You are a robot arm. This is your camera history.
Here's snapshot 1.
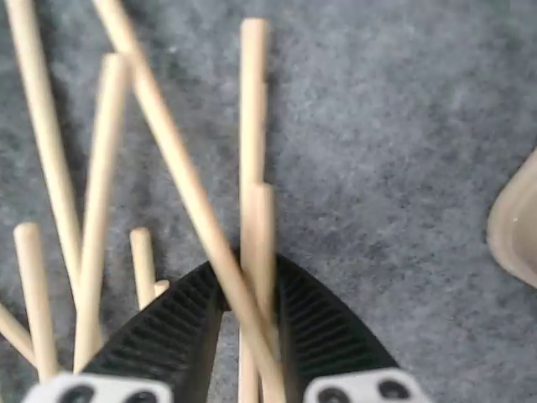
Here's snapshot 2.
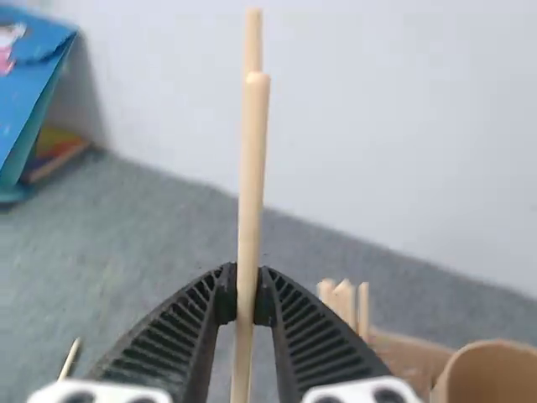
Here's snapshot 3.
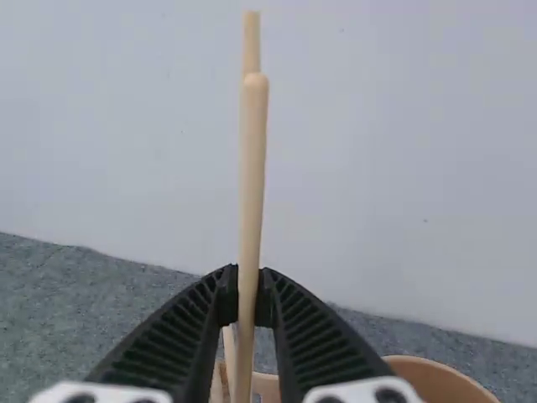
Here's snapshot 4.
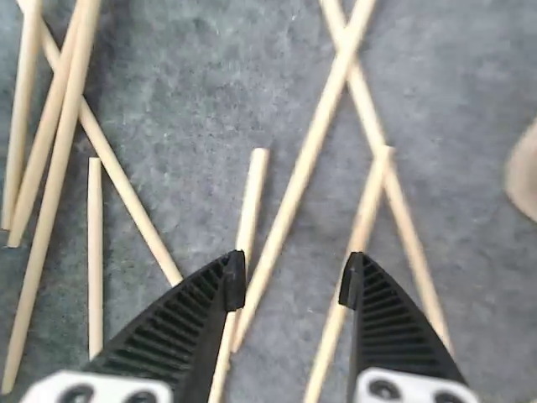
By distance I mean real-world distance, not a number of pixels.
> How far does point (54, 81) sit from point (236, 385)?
I'd say 5.9 inches.
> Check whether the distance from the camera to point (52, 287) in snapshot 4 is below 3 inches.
No.
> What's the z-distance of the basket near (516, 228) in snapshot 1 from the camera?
Its depth is about 4.4 inches.
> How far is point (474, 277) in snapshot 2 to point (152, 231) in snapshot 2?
About 16.2 inches, straight-line.
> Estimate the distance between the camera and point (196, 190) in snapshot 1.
The camera is 4.1 inches from point (196, 190) in snapshot 1.
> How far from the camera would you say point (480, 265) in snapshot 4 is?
Close to 6.4 inches.
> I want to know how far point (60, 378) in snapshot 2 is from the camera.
Its depth is about 13.8 inches.
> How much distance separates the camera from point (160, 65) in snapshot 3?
14.7 inches.
